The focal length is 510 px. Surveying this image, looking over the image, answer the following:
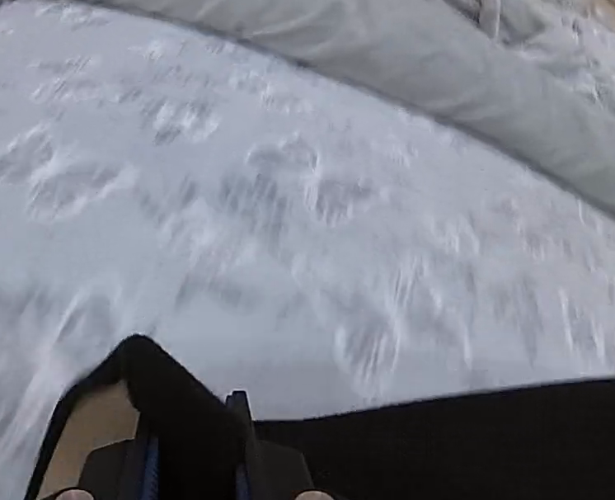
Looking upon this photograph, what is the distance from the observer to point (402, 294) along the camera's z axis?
44.6cm

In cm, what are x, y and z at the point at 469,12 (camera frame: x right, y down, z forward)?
(42.9, -58.0, 112.7)

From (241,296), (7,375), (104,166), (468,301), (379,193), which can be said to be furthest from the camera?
(379,193)

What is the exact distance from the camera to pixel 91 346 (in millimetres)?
298

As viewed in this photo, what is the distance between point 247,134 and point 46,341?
344 millimetres

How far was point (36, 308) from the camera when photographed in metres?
0.299

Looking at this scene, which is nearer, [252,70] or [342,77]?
[252,70]

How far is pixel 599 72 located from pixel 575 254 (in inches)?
33.07

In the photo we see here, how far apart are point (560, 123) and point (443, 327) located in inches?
22.84

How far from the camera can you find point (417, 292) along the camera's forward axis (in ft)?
1.505

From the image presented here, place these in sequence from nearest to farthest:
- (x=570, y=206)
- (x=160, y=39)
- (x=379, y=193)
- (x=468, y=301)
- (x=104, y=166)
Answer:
(x=104, y=166)
(x=468, y=301)
(x=379, y=193)
(x=160, y=39)
(x=570, y=206)

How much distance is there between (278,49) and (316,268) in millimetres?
482

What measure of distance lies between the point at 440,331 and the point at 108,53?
20.92 inches

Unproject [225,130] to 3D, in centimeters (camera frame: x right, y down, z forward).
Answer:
(-8.8, -13.2, 54.7)

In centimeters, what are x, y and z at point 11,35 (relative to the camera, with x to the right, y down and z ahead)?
(-39.8, -31.3, 58.0)

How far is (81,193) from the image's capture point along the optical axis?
15.55 inches

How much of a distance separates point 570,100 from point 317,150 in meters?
0.577

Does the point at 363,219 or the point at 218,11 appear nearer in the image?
the point at 363,219

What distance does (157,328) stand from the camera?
1.072ft

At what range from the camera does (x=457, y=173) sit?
0.681 meters

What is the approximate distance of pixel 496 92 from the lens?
0.796 meters

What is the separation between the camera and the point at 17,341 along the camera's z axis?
27.7cm

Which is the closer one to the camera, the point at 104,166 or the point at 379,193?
the point at 104,166
